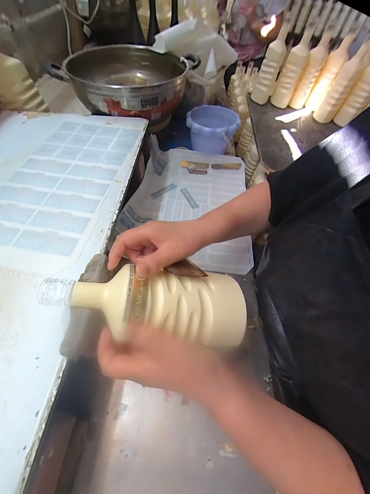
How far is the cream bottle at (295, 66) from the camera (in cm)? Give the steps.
Edges: (311, 23), (275, 106)
Real span ≈ 39.1 cm
Span in the image = sqrt((311 - 275)^2 + (106 - 23)^2) = 90 px
Focal length ≈ 190 px
Distance from the camera = focal length * real span / span in the image = 190 * 39.1 / 90 = 82.5 cm
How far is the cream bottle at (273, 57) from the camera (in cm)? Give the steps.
Edges: (289, 21), (258, 104)
Real span ≈ 39.1 cm
Span in the image = sqrt((289 - 258)^2 + (104 - 21)^2) = 89 px
Distance from the camera = focal length * real span / span in the image = 190 * 39.1 / 89 = 83.5 cm
